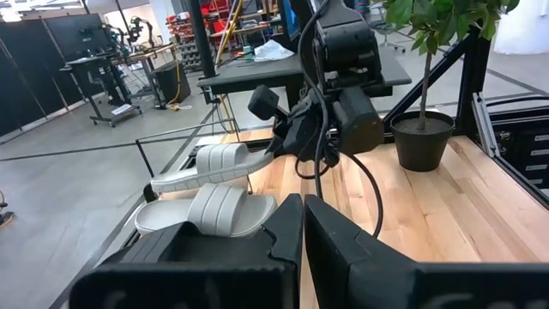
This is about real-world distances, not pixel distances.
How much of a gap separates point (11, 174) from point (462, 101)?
4.383m

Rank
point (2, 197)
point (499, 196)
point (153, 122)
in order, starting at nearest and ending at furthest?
1. point (499, 196)
2. point (2, 197)
3. point (153, 122)

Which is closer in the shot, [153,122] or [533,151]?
[533,151]

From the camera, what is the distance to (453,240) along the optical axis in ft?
1.402

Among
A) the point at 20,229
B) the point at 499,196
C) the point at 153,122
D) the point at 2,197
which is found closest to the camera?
the point at 499,196

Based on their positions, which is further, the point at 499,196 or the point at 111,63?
the point at 111,63

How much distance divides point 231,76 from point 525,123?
0.899 meters

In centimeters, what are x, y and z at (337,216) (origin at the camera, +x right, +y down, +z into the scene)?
(1.8, 1.8, 8.3)

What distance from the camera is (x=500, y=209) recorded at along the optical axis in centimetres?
46.5

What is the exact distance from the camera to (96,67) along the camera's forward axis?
13.115ft

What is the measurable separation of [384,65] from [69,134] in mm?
4676

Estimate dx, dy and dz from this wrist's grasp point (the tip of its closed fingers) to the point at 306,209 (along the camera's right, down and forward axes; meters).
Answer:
(0.000, -0.002, -0.018)

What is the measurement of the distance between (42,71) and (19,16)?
0.758 m

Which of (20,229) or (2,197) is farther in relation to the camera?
(2,197)

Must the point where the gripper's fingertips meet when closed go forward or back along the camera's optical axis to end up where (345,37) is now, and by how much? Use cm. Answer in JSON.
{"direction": "forward", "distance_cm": 23.6}

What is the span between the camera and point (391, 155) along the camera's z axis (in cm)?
66.0

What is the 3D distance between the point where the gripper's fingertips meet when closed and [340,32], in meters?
0.302

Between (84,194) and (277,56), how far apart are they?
2.338 m

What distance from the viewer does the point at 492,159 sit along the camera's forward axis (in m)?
0.582

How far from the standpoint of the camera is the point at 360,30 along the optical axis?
346 millimetres

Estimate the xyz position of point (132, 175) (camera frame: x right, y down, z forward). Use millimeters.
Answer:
(-1390, 176, 2663)

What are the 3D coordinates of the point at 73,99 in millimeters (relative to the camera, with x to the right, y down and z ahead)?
(-3475, -976, 4695)

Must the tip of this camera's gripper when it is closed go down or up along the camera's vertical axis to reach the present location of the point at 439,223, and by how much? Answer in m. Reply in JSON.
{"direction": "down", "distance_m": 0.092}

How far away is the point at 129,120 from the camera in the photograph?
4147 millimetres

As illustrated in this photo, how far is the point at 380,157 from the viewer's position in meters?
0.662

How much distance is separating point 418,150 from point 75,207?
8.971ft

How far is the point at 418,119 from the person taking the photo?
61.3cm
